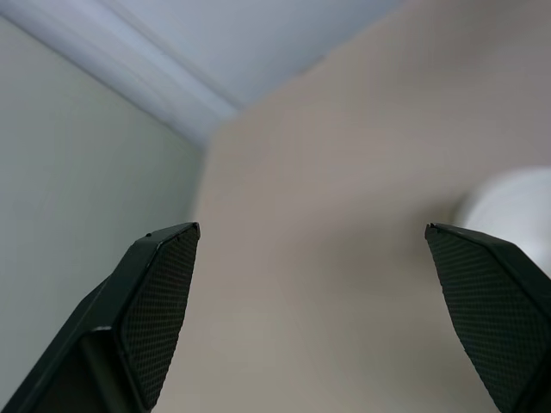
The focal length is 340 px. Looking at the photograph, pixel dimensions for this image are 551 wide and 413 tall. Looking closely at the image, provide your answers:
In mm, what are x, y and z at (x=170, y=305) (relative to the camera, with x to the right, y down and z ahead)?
(-24, 22, 78)

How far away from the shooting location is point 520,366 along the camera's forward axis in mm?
65

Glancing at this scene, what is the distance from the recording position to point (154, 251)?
0.072 m

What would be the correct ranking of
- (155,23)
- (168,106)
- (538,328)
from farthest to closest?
(168,106) → (155,23) → (538,328)

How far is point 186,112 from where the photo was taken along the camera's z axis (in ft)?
2.740

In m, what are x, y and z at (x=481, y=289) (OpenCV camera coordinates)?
(0.047, 0.018, 0.076)

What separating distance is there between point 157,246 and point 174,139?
0.832 metres

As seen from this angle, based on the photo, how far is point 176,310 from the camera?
83mm

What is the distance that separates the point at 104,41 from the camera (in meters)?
0.682

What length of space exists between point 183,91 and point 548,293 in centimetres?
82.2

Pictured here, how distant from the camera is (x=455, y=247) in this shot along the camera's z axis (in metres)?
0.088

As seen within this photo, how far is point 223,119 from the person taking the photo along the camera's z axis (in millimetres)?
850

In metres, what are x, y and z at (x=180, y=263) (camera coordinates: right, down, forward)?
(-0.024, 0.014, 0.086)

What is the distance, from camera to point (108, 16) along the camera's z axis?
2.087ft

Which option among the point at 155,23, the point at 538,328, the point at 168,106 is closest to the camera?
the point at 538,328

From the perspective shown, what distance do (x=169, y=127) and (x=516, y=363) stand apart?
2.885 ft

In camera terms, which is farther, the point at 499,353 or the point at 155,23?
the point at 155,23

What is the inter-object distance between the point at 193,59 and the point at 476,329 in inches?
29.80

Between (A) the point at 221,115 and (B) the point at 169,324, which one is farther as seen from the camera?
(A) the point at 221,115

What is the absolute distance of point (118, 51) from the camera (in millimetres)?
699

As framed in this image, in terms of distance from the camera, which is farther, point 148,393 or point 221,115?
point 221,115

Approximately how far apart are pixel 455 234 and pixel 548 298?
29 millimetres
